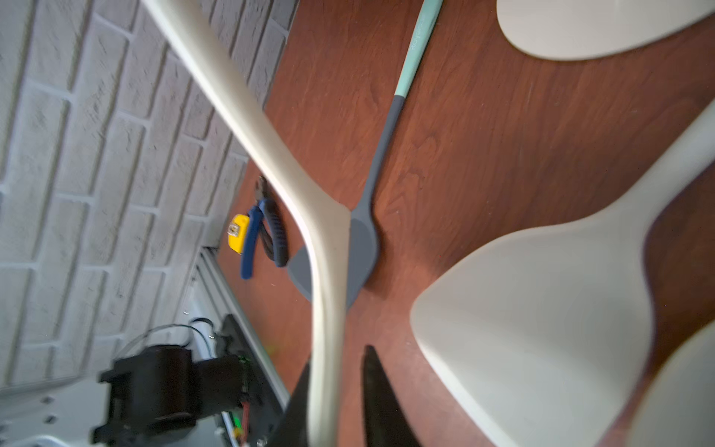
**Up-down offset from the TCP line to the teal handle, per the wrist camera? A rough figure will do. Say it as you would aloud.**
ten centimetres up

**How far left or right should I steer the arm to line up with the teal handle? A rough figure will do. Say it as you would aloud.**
six centimetres right

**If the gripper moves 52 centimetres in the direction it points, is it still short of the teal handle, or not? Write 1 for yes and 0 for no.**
0

